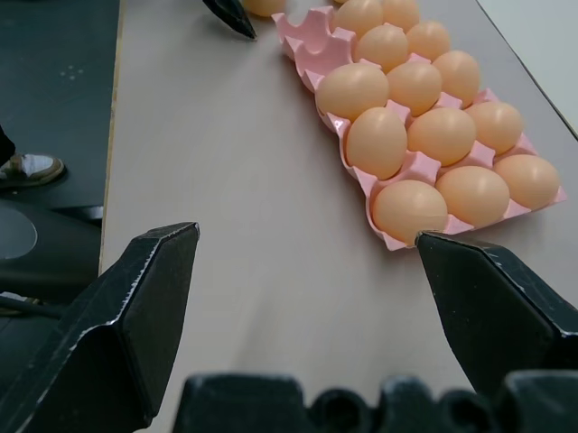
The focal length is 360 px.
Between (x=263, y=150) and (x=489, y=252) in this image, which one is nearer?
(x=489, y=252)

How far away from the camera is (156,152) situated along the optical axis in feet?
0.826

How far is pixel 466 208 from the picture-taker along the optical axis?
212 mm

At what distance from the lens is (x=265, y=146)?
26.1cm

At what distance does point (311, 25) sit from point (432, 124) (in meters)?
0.150

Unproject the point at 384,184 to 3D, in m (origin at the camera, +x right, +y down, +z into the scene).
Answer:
(0.062, -0.019, 0.224)

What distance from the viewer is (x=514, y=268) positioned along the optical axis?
0.225 ft

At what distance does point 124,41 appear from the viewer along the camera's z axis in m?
0.310

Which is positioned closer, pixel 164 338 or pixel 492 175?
pixel 164 338

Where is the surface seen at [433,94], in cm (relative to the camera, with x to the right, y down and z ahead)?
(10.3, -8.5, 24.8)

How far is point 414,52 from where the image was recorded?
28.1 cm

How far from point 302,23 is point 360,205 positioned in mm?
177

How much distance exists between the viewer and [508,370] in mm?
68

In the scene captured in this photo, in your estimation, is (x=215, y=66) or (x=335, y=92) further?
(x=215, y=66)

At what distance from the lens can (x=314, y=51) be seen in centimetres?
29.1

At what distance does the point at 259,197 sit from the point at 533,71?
0.301 meters

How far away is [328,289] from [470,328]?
0.435 ft
